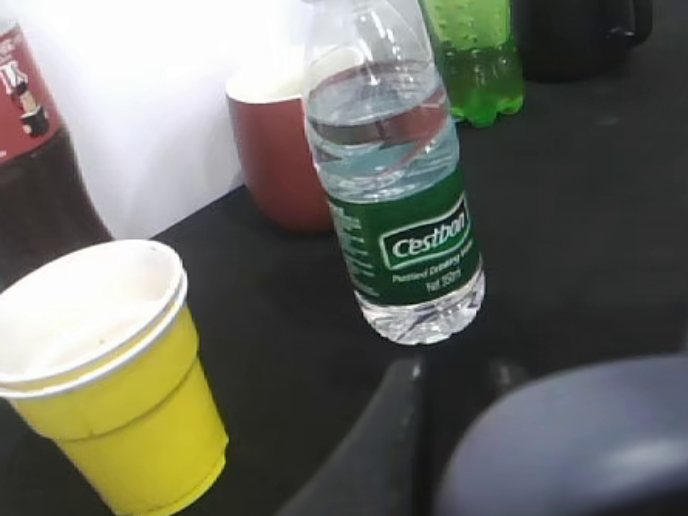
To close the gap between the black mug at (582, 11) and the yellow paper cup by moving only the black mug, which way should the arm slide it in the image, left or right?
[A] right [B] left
[B]
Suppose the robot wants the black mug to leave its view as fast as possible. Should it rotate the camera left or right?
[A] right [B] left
[B]
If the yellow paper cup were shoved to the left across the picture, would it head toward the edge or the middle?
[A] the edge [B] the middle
[A]
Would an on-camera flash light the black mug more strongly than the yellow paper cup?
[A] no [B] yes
[A]
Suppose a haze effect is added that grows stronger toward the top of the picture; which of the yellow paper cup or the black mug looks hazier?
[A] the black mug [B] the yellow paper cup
[A]
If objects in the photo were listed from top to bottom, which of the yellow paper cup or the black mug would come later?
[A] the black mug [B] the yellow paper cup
[B]
